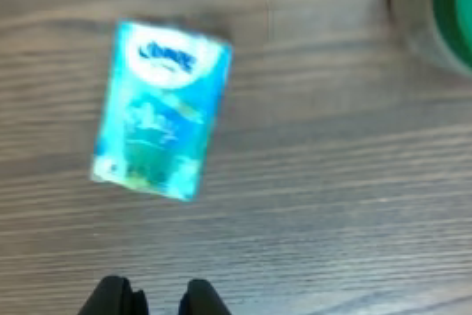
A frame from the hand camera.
- How long is the teal packet, measured along its longest visible side?
- 7.4 cm.
- Ignore everything else; how wide is the teal packet?
- 4.8 cm.
- What's the depth of the teal packet in this frame?
- 25.1 cm.
